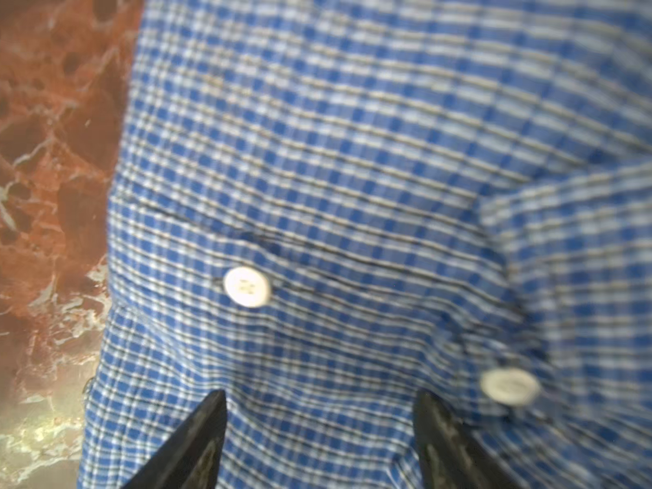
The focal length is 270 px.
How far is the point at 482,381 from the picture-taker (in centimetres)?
7.4

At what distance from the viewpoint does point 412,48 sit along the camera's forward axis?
6.6 centimetres

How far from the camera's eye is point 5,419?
132 mm

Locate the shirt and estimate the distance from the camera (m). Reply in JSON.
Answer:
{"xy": [359, 148], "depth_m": 0.071}

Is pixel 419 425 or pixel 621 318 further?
pixel 419 425

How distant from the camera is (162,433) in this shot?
10.2 centimetres

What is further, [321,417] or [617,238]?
[321,417]

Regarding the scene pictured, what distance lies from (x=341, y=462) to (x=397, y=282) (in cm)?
6.3

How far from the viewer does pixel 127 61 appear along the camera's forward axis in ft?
0.363

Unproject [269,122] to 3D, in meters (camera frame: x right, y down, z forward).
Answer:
(-0.016, -0.031, 0.075)

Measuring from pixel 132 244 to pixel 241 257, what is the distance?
37 millimetres

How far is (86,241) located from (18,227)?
32 mm

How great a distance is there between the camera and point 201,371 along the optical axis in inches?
3.73

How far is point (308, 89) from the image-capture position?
72 mm

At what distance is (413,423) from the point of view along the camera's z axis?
0.093m

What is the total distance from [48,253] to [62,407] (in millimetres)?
71

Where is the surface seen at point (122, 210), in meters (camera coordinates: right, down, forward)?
(-0.065, -0.010, 0.085)

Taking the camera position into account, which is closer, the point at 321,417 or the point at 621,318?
the point at 621,318
